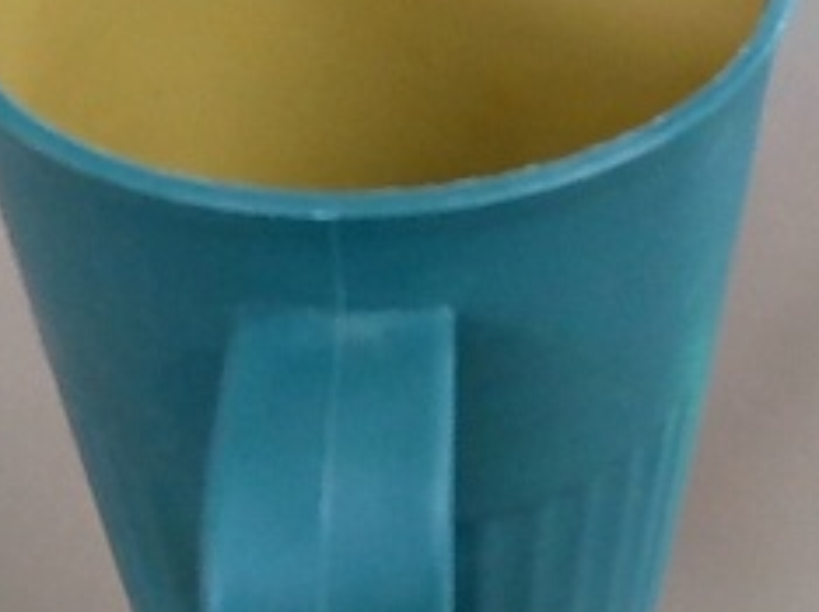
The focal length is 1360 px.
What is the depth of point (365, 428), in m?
0.10
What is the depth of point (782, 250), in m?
0.80
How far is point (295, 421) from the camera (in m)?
0.10
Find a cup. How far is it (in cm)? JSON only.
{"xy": [358, 71], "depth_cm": 17.0}
